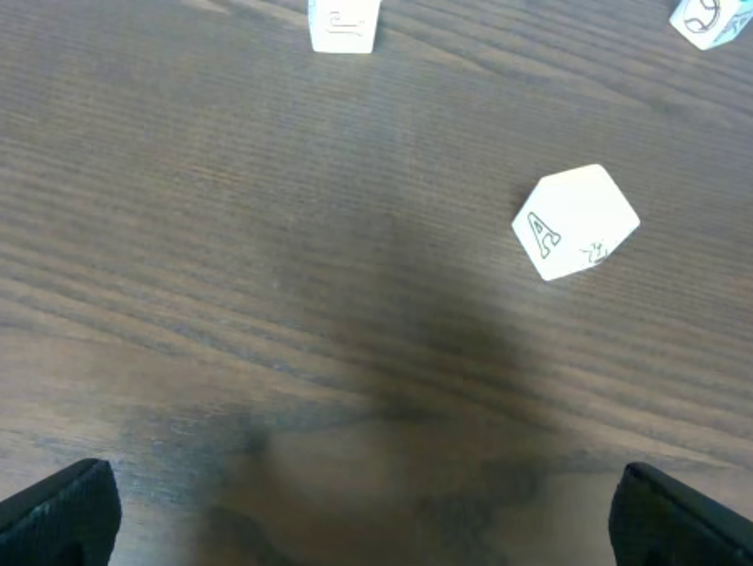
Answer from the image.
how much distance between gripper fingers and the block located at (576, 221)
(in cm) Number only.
14.2
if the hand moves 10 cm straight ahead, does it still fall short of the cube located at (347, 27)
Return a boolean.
true
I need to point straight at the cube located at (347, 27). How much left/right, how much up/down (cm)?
0.6 to the left and 7.6 up
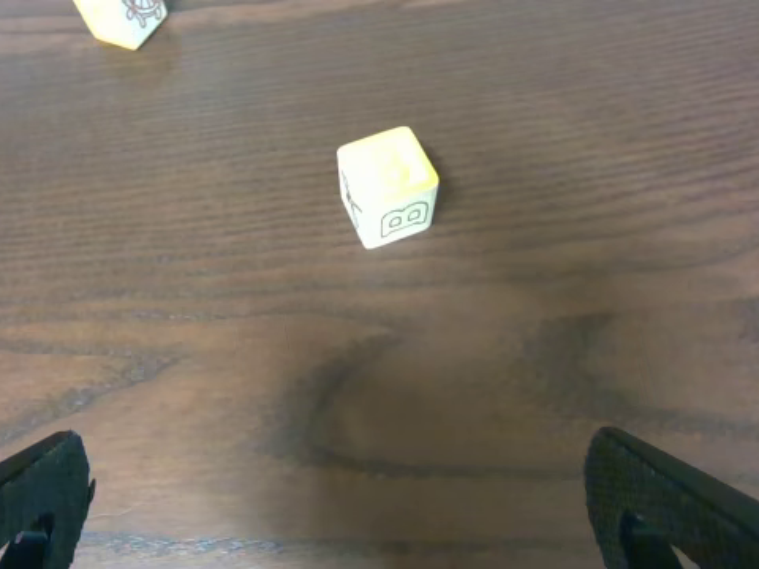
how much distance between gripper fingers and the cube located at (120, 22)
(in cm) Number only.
25.6
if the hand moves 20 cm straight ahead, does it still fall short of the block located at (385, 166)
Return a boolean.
false
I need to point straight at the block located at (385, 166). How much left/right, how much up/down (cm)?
2.0 to the right and 3.2 up
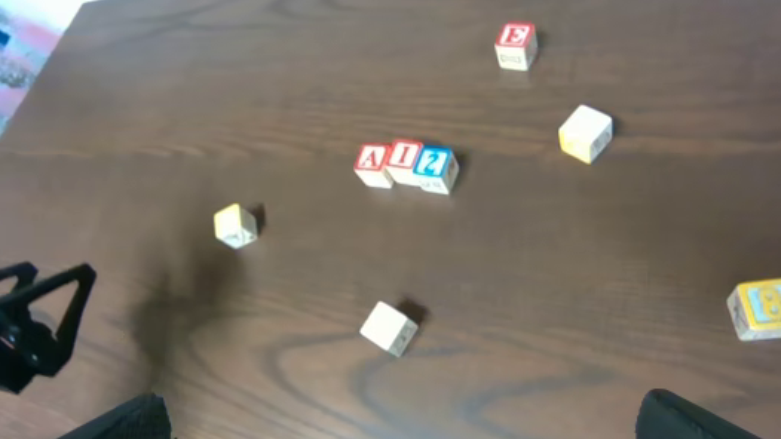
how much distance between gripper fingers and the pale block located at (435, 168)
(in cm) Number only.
35.1
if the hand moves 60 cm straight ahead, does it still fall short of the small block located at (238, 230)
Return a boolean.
false
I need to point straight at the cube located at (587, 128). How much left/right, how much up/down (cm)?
15.2 to the right and 0.2 up
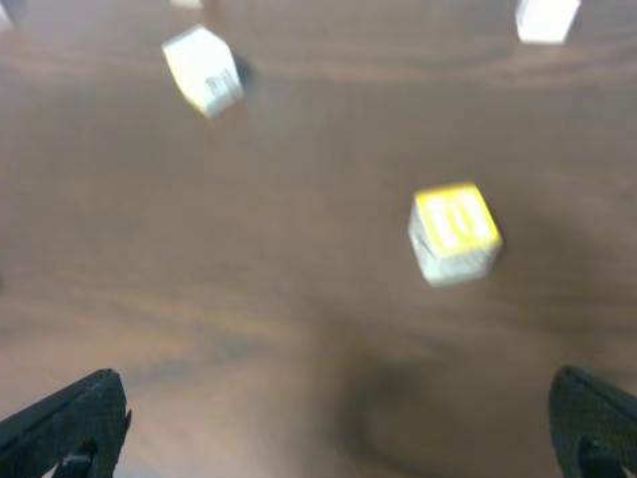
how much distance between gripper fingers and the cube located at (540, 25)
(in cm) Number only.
30.5
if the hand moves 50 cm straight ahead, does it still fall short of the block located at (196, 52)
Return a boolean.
false
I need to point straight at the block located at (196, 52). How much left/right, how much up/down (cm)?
8.3 to the left and 6.6 up
